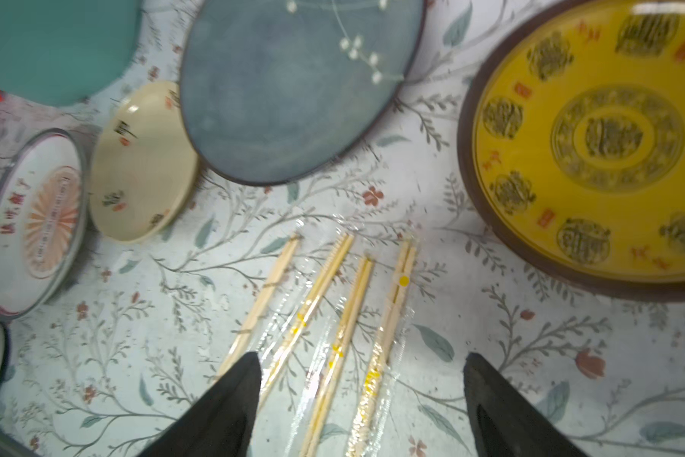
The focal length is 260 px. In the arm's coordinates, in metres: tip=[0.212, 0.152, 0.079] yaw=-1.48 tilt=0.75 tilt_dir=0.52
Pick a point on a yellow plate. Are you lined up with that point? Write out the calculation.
Yellow plate: pixel (145, 157)
Going straight down, the gripper lands at: (403, 334)
Offset right in the image ≈ -0.265 m
Offset up in the image ≈ 0.145 m
Image right, in the arm's axes = (cos(yaw), sin(yaw)) = (cos(-1.48), sin(-1.48)) = (0.091, -0.996)
Image up, in the arm's axes = (-sin(yaw), cos(yaw)) = (0.996, 0.091)
Move = offset right · image right + offset up · image up = -0.265 · (0.091, -0.996) + 0.145 · (0.996, 0.091) = (0.120, 0.277) m
New position = tip + move = (0.212, 0.152) + (0.120, 0.277) = (0.332, 0.429) m
Distance to move = √(0.120² + 0.277²) = 0.302 m
Lined up (within 0.02 m)? 0.302 ≥ 0.02, so no
